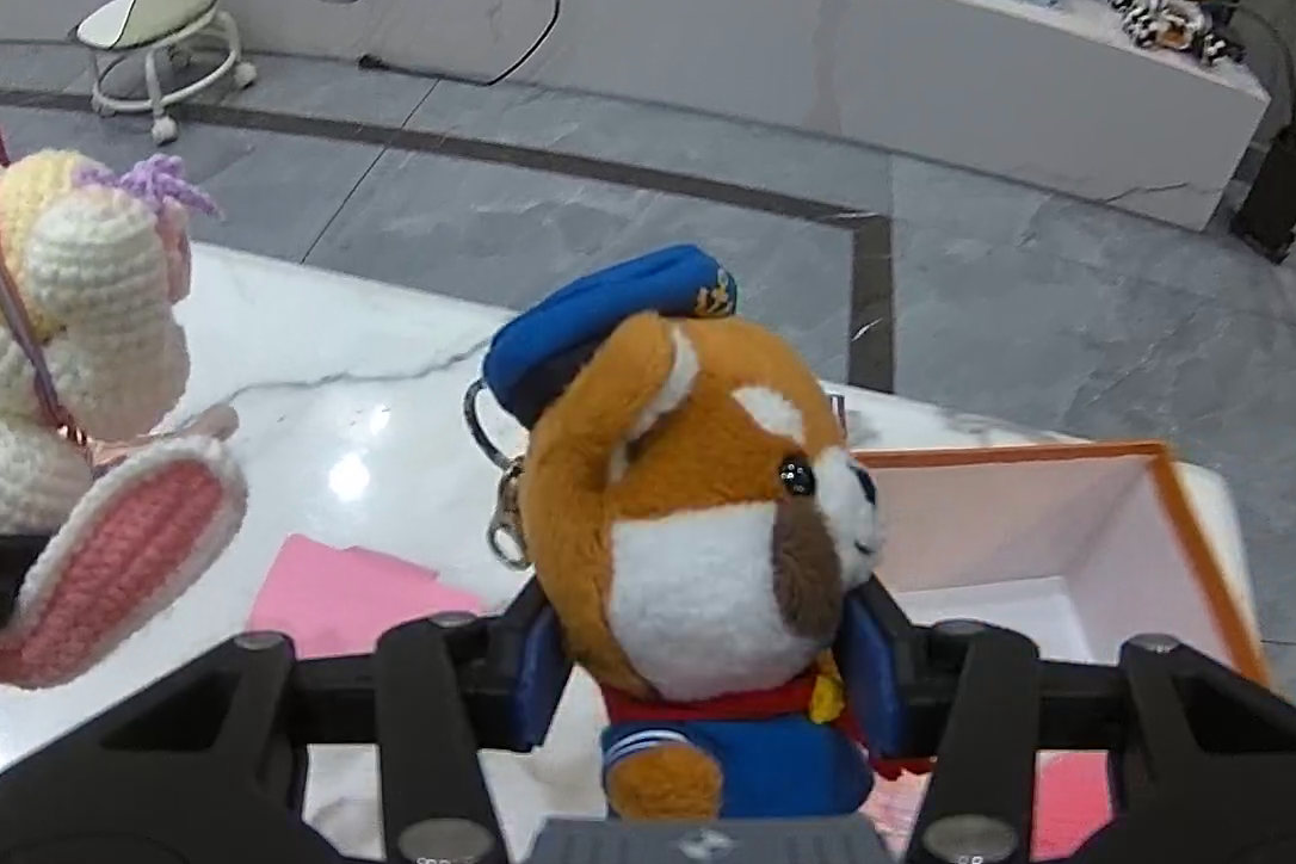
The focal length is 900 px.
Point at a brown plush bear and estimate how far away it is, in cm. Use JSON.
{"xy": [696, 504], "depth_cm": 11.3}
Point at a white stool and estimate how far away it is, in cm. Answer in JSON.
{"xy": [172, 13], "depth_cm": 120.5}
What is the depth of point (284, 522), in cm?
40.4
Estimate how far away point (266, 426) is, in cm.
44.0
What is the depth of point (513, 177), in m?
1.29
